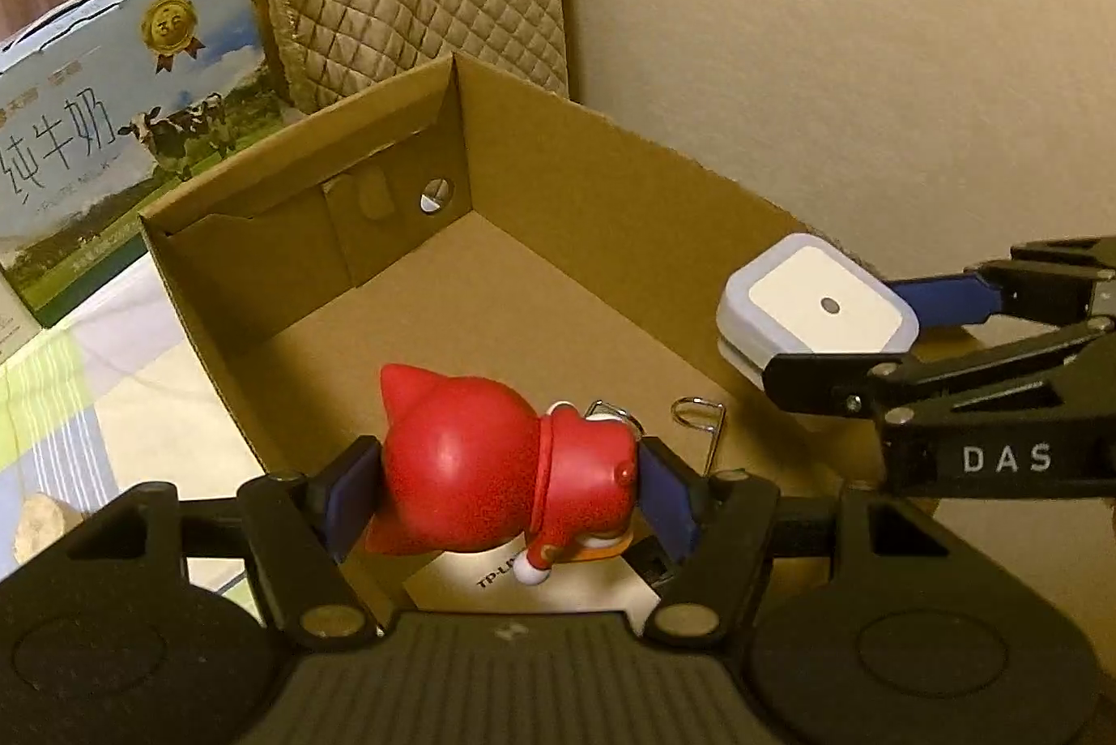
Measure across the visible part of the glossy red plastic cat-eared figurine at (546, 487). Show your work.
True size ~ 5.8 cm
Edge pixels: (383, 459), (634, 503)
Size in pixels = sqrt((634 - 383)**2 + (503 - 459)**2) = 255 px
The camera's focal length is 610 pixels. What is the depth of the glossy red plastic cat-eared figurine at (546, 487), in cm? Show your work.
Distance from the camera = focal length * true size / size in pixels = 610 * 5.8 / 255 = 13.9 cm
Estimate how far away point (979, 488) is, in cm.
8.9
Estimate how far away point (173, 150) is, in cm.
41.3
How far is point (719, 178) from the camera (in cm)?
24.8
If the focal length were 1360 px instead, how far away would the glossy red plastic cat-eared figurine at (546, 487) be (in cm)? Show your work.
Distance from the camera = focal length * true size / size in pixels = 1360 * 5.8 / 255 = 30.9 cm
